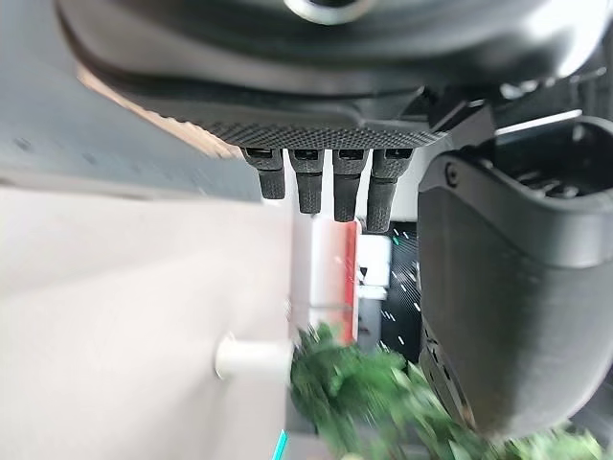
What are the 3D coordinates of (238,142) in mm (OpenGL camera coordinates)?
(-23, 27, -79)

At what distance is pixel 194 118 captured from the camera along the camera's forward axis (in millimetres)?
63

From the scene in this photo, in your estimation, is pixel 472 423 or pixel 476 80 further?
pixel 472 423

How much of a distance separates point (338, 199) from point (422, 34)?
0.382 ft

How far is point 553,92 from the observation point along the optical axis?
0.053 meters

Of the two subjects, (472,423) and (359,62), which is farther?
(472,423)

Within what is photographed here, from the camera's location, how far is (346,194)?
0.507 feet

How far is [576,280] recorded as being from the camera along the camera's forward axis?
5.0cm

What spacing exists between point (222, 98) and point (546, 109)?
0.061 metres

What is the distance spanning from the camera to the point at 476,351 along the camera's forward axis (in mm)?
70

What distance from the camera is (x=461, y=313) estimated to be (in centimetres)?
7.3

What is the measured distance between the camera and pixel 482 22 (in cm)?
4.3

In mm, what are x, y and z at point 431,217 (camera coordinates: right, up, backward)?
(30, 6, -78)

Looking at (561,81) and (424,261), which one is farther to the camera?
(424,261)

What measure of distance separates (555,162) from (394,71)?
36mm

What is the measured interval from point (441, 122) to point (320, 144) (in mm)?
32

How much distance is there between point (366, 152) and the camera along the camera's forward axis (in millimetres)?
117

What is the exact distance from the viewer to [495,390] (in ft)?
0.219

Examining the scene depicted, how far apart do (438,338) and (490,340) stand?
24 millimetres

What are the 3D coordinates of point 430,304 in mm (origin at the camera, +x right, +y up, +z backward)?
(33, -19, -87)
